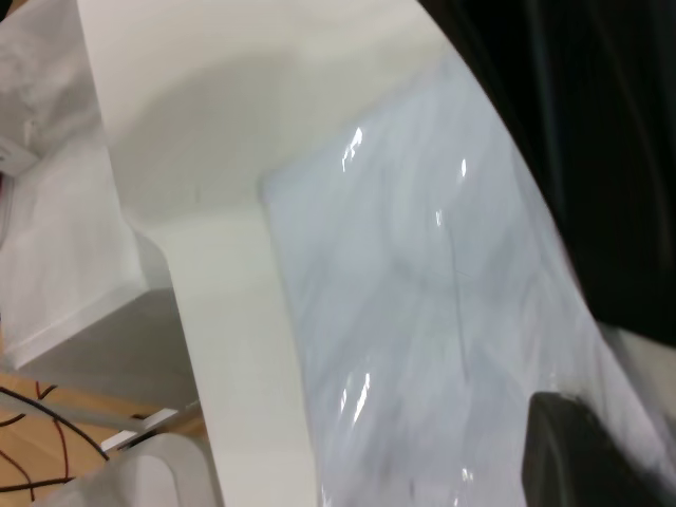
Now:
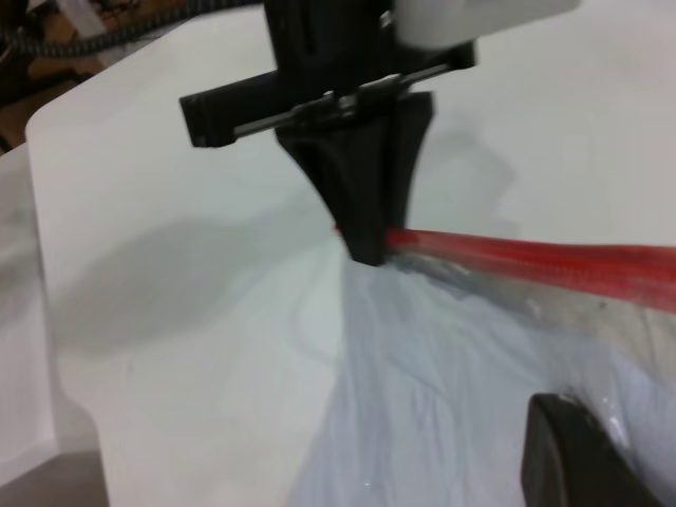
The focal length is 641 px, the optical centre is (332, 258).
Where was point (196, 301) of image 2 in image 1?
[272, 109]
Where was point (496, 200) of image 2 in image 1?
out of view
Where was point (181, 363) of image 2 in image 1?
[258, 185]
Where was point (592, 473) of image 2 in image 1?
on the gripper
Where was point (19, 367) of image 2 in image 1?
[99, 200]
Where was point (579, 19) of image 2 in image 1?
out of view
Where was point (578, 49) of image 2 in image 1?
out of view
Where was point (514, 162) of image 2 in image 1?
out of view
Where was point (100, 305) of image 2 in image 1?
[162, 120]
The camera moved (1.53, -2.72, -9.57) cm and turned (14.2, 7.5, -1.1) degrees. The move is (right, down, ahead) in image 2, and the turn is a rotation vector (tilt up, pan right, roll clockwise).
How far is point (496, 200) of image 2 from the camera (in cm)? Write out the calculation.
Same point in image 1: out of view, so can't triangulate
Estimated depth ≈ 46.6 cm
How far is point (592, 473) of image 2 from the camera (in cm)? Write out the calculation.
Same point in image 1: it moves with the camera, so can't triangulate
Estimated depth ≈ 9.3 cm
